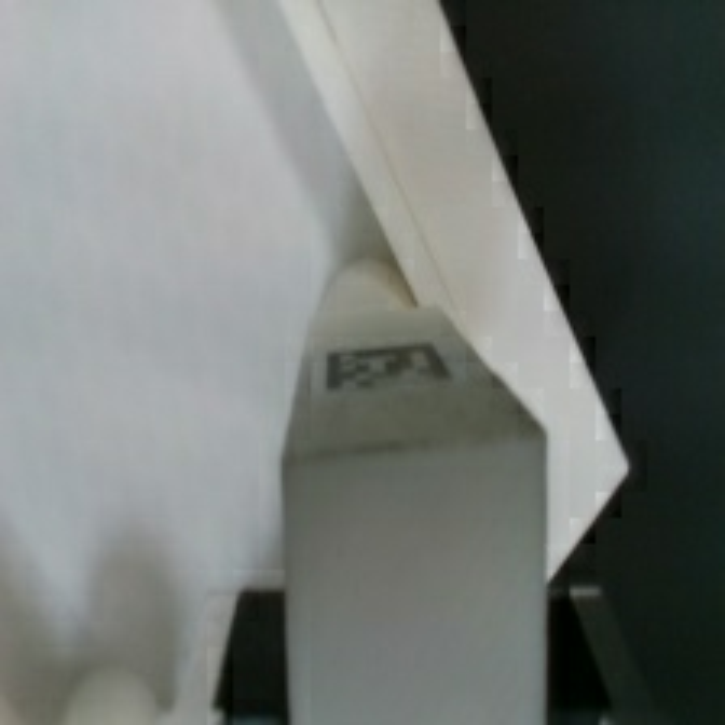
Between the spot at pixel (30, 454) and the spot at pixel (451, 79), the nearer to the camera turns out to be the spot at pixel (451, 79).
Of the spot at pixel (532, 140) and the spot at pixel (63, 681), the camera is closer to the spot at pixel (532, 140).
The image puts the spot at pixel (454, 237) at a depth of 0.122 m.
